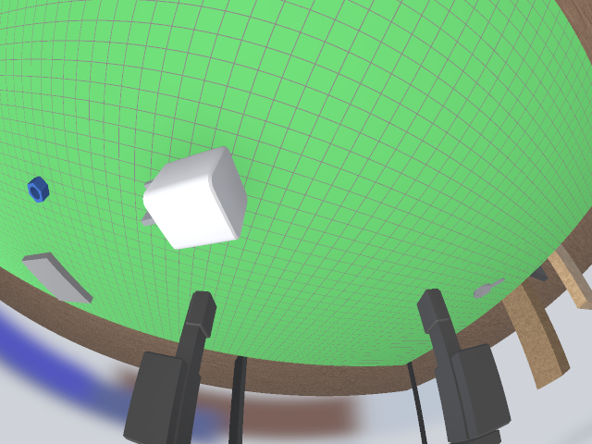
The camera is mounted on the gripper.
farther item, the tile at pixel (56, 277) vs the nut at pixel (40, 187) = The tile.
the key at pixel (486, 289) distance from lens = 24.2 cm.
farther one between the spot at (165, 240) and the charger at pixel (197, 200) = The spot at (165, 240).
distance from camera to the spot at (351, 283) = 21.9 cm.
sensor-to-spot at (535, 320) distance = 92.8 cm.
